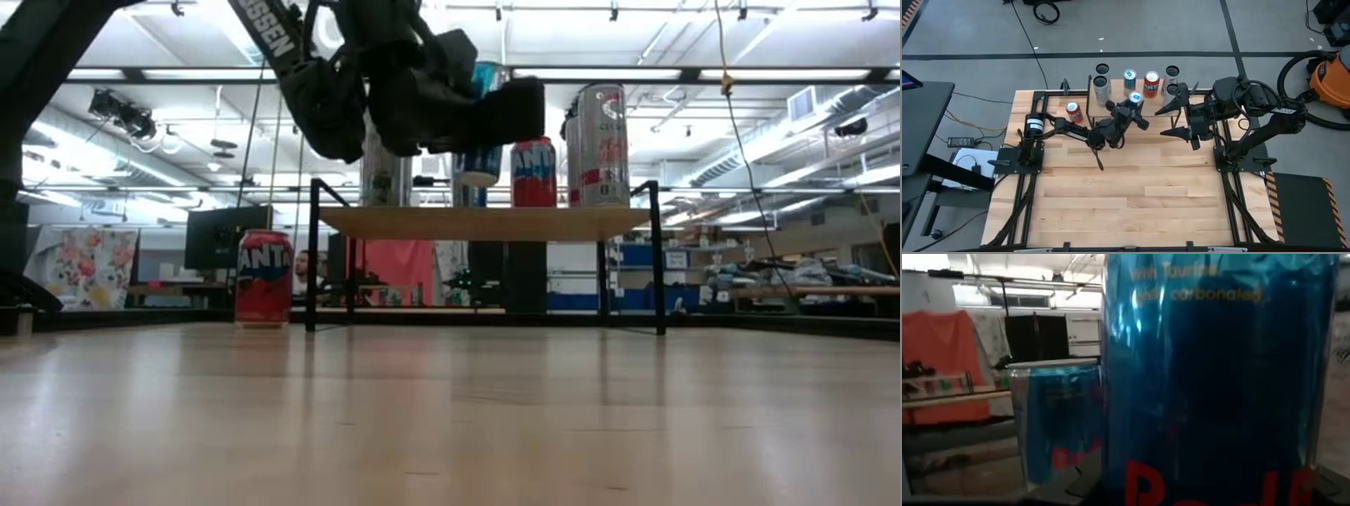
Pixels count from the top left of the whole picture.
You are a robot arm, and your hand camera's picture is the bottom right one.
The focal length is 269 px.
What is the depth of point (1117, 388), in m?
0.061
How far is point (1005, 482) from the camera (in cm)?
238.1
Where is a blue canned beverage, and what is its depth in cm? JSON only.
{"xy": [1217, 397], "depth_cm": 5.4}
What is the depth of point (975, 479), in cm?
234.4
